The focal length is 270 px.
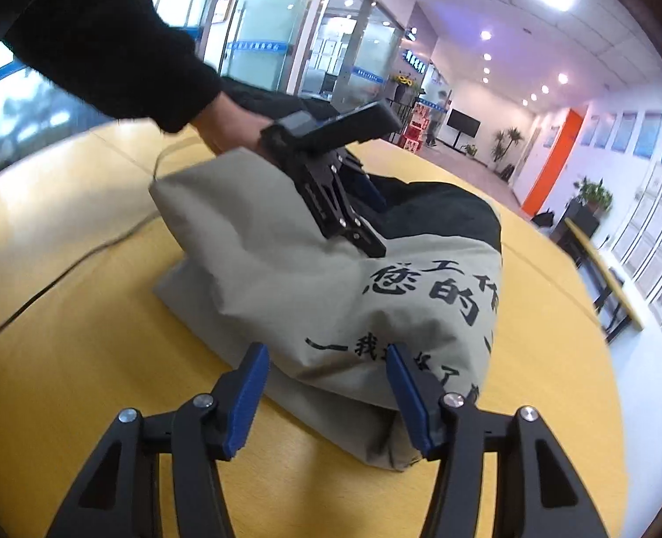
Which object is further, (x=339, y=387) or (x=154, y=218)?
(x=154, y=218)

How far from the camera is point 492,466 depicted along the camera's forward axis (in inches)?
5.47

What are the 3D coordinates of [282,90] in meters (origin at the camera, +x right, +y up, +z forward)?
(-0.450, 1.706, 2.116)

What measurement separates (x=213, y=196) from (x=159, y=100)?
6.09 inches

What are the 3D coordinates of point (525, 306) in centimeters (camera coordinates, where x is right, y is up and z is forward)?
(30.4, -5.6, 33.7)

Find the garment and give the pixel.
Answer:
(293, 285)

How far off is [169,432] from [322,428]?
108 mm

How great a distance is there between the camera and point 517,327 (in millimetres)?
290

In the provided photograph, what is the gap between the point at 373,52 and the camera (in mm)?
2881

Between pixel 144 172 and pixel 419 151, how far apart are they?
525.2 cm

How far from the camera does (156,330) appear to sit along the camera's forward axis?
0.16 meters

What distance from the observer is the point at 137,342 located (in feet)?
0.48

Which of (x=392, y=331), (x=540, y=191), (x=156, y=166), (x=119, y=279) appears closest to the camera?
(x=392, y=331)

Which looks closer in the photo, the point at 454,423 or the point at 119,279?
the point at 454,423

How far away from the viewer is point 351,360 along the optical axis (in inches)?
5.21

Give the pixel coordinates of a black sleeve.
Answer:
(114, 57)

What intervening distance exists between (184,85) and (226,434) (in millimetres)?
273

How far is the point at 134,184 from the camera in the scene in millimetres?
281

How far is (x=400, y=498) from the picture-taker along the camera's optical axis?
0.12 m
